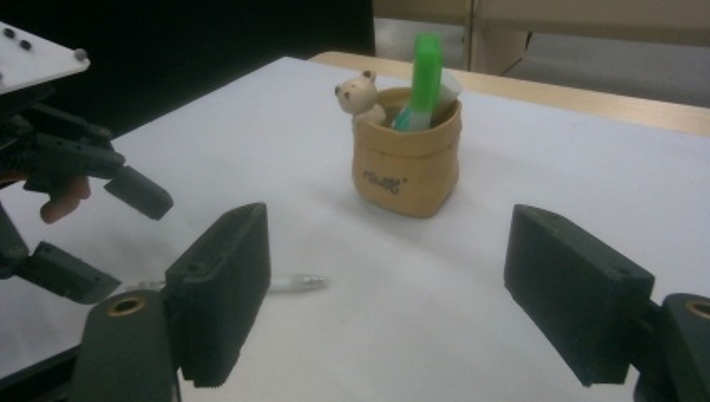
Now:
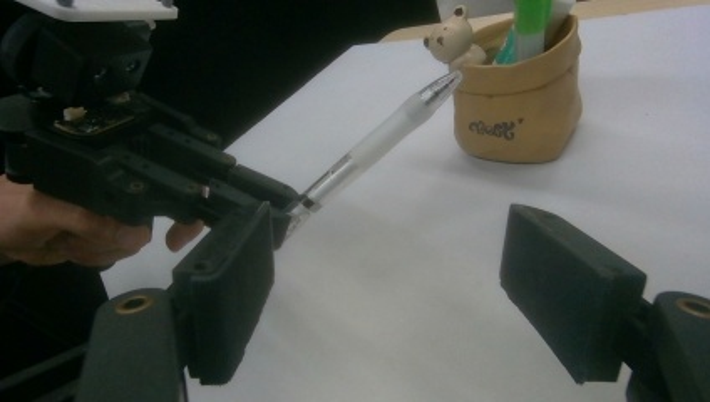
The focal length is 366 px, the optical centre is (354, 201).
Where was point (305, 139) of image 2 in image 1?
[213, 145]
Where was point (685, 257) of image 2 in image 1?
[501, 320]
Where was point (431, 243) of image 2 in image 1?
[310, 277]
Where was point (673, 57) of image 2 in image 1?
[533, 147]
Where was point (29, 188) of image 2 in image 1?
out of view
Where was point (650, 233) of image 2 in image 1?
[483, 296]
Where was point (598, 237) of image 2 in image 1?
[446, 293]
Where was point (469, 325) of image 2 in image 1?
[326, 362]
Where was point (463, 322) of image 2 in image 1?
[321, 358]
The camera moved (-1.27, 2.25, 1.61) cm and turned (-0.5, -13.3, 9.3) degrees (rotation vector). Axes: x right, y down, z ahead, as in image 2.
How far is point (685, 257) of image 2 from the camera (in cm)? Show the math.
Match in image 1: (501, 320)
Lens distortion: small
Without the rotation = (501, 320) rotated by (0.5, 13.3, -9.3) degrees = (632, 297)
Parallax in x = 632 − 685 = -53 px
Pixels from centre = 632 − 354 = 278 px
Depth = (focal length × move right − pixels from centre × move ahead) ÷ parallax = (366 × (-1.27) − 278 × 1.61) ÷ (-53) = (-464.82 − 447.58) ÷ (-53) = -912.4 ÷ (-53) = 17.2 cm
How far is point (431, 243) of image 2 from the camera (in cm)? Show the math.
Match in image 1: (310, 277)
Lens distortion: small
Without the rotation = (310, 277) rotated by (0.5, 13.3, -9.3) degrees = (408, 273)
Parallax in y = 273 − 243 = 30 px
Pixels from centre = 273 − 201 = 72 px
Depth = (focal length × move down − pixels from centre × move ahead) ÷ parallax = (366 × 2.25 − 72 × 1.61) ÷ 30 = (823.5 − 115.92) ÷ 30 = 707.58 ÷ 30 = 23.6 cm
